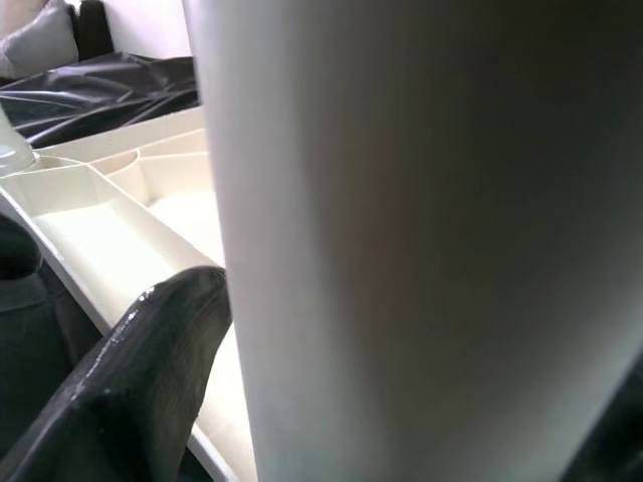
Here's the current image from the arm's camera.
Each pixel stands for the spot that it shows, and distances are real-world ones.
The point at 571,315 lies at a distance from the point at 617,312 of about 0.9 centimeters.
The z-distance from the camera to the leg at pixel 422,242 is 6.6 centimeters.
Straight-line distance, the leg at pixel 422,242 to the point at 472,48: 3.0 centimeters.
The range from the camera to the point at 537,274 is 6.5 centimeters.
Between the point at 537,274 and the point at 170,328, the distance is 5.9 centimeters.
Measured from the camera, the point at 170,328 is 6.5 centimeters away.
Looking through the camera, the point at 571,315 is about 6.6 centimeters away.
